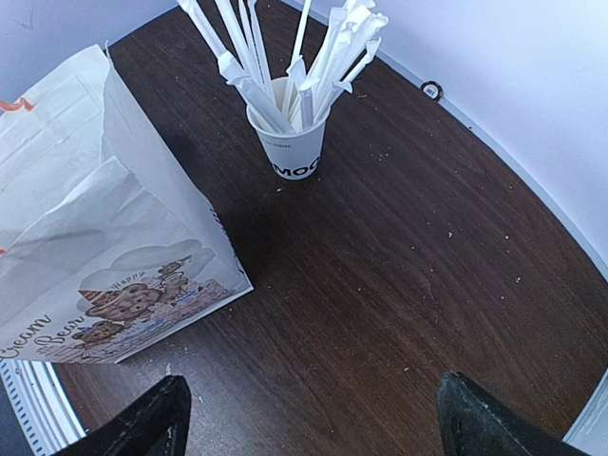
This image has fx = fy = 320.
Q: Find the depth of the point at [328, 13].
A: The depth of the point at [328, 13] is 21.5in.
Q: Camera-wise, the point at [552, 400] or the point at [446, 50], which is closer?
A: Comparing the point at [552, 400] and the point at [446, 50], the smaller distance from the camera belongs to the point at [552, 400].
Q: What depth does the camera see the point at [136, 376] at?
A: The distance from the camera to the point at [136, 376] is 12.8in.
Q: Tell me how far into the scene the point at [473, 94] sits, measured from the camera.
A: The distance between the lens and the point at [473, 94] is 17.0in.
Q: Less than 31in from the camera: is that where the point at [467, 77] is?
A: Yes.
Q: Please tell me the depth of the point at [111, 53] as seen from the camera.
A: The point at [111, 53] sits 22.0in from the camera.
